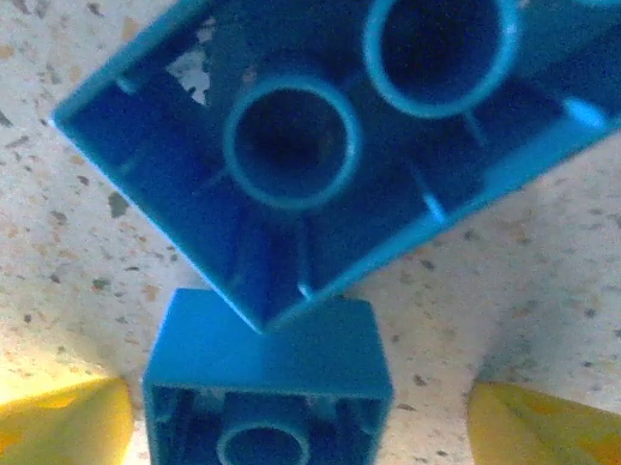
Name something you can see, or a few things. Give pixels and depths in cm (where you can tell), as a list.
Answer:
- small blue lego (269, 427)
- table (579, 247): 7.7 cm
- large blue lego (387, 103)

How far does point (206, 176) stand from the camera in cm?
6.2

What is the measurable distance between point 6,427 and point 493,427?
0.080 m

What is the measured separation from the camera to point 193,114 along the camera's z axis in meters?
0.064

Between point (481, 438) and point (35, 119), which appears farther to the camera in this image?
point (481, 438)

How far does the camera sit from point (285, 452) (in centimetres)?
6.9

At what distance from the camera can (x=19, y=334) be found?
0.082 metres

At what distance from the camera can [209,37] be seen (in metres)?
0.059

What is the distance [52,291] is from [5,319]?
1.2 cm

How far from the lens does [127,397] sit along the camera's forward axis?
0.091 m

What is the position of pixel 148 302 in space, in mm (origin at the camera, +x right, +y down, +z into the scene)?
(-28, 12, 80)

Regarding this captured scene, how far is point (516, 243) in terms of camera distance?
0.076 meters

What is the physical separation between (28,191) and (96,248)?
13mm

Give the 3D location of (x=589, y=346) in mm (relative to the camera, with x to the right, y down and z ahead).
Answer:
(52, 21, 88)

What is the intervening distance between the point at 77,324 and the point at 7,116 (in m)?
0.037

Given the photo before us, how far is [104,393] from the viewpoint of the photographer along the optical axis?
3.21 inches
